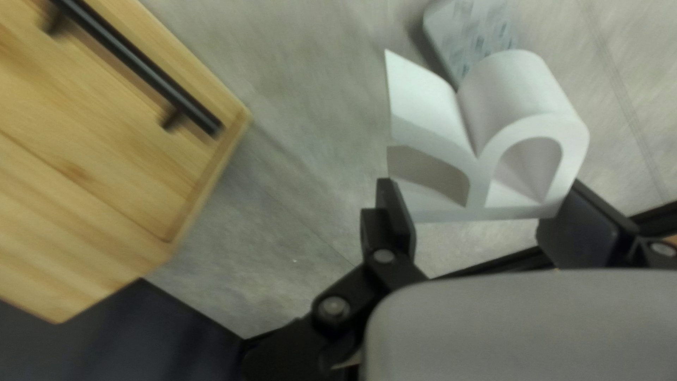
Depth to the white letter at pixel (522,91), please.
The camera is 12.5 cm from the white letter at pixel (522,91).

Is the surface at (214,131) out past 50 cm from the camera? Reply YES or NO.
NO

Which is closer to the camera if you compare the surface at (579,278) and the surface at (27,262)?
The nearer one is the surface at (579,278).

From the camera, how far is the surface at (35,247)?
About 24.2 cm.

